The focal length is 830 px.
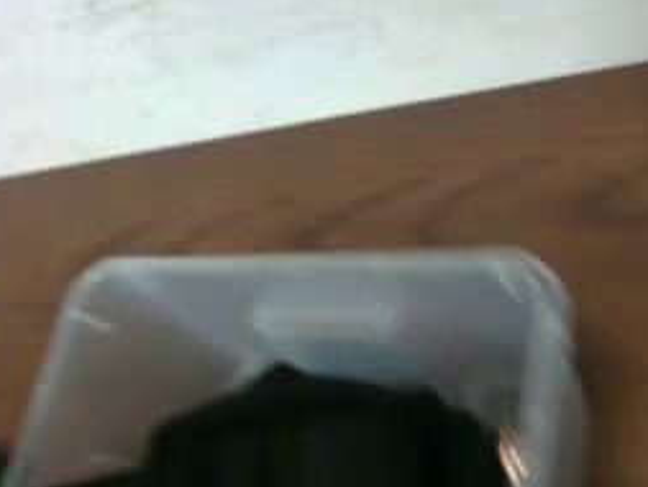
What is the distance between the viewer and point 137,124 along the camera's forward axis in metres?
0.694

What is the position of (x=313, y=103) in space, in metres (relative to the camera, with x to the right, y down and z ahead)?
(-0.005, -0.102, 0.629)

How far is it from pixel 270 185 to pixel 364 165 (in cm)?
7.8

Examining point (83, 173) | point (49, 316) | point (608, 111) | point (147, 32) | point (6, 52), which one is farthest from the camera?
point (83, 173)

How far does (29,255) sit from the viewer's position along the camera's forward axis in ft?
2.424

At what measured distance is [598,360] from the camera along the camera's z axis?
45.0 cm

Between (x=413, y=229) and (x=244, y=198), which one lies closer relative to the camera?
(x=413, y=229)

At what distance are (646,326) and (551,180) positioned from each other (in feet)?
0.394

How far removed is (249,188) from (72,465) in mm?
245

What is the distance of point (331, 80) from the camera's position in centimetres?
60.2

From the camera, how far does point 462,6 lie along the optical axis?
51.1cm

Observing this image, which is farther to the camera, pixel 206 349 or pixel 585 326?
pixel 206 349

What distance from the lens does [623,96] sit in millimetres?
519

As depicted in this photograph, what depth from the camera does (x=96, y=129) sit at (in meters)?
0.712

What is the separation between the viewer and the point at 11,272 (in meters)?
0.739

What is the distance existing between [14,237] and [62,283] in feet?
0.283

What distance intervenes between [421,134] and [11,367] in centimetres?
36.1

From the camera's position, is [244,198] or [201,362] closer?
[201,362]

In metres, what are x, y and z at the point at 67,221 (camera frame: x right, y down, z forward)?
(-0.203, -0.017, 0.734)

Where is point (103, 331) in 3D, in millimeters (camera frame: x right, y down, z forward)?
(-124, 52, 518)

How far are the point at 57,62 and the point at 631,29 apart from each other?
15.71 inches

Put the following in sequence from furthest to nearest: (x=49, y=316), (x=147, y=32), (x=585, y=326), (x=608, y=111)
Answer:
1. (x=49, y=316)
2. (x=147, y=32)
3. (x=608, y=111)
4. (x=585, y=326)

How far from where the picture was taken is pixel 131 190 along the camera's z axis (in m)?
0.714
